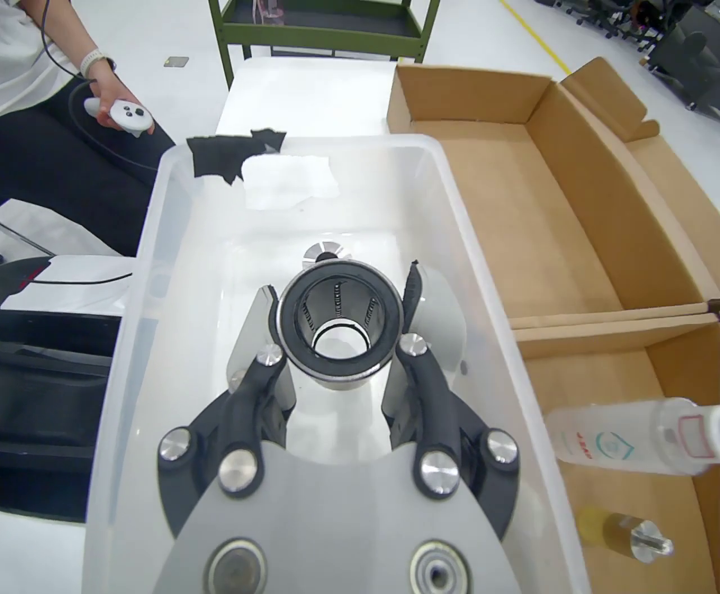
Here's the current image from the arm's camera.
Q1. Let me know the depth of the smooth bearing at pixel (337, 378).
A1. 9.5cm

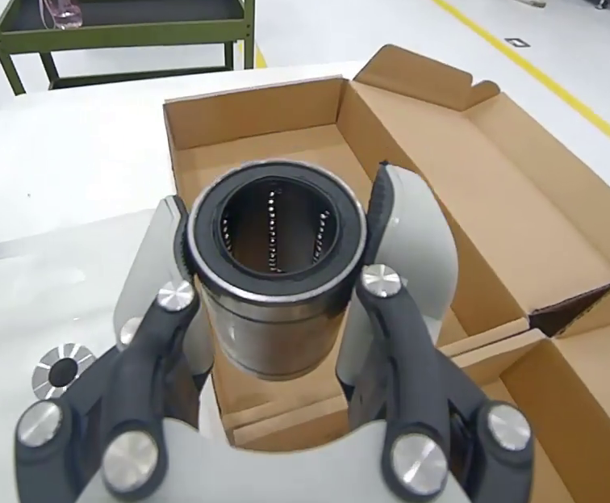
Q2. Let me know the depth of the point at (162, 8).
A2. 104.0cm

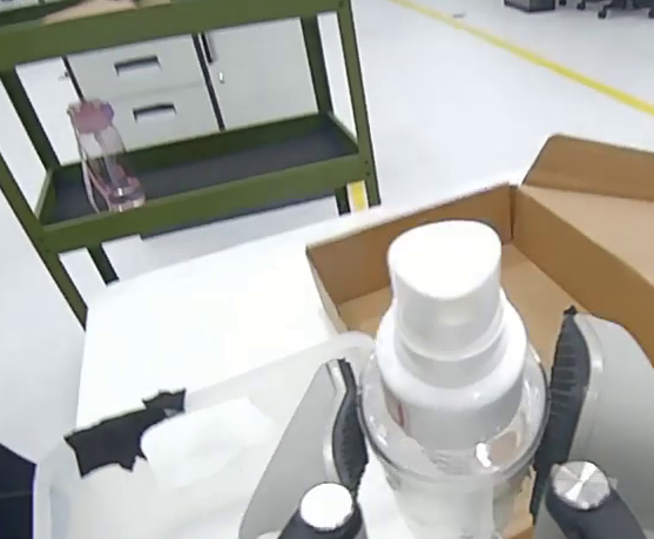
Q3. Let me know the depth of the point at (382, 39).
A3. 378.3cm

